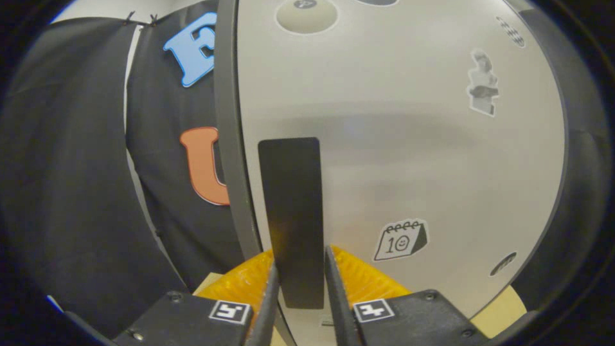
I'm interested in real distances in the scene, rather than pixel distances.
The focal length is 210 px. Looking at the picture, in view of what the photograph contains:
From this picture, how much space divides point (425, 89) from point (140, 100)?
41.77 inches

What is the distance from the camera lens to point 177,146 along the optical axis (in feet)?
2.366

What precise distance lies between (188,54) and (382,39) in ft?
2.989

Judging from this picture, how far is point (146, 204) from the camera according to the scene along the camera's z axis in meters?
0.745

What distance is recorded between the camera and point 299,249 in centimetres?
11.6

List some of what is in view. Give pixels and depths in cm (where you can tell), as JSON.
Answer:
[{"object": "dark panel", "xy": [578, 190]}, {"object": "black vertical handle", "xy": [290, 190], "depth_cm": 10.7}]

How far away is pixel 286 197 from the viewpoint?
0.356 ft

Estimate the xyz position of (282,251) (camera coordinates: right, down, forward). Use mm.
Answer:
(-15, 55, 116)

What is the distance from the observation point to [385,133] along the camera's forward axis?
0.129 m

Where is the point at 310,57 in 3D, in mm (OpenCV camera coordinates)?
(3, -87, 116)

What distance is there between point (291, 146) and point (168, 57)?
101.2cm

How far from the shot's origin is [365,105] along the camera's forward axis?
0.124 metres

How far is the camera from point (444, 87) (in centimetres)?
11.5

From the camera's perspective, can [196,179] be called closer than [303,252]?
No

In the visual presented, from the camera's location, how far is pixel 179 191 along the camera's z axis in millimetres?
749

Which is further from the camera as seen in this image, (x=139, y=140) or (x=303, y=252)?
(x=139, y=140)
